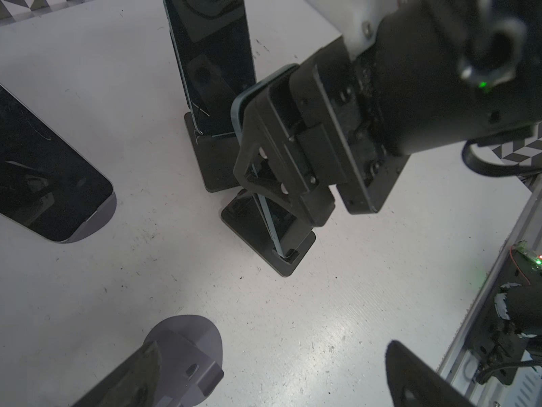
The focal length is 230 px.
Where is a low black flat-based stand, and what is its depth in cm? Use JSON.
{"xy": [215, 174], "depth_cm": 30.2}
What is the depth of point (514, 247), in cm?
37.4
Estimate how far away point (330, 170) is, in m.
0.105
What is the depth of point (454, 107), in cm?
7.4
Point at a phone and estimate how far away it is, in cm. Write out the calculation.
Pixel: (208, 24)
Opposite edges: (179, 70), (252, 58)
Apparent size = √((252 - 179)² + (70 - 58)²) = 74 px
Physical size ≈ 7.5 cm
Distance = focal length · physical size / apparent size = 230 · 7.5 / 74 = 23.3 cm
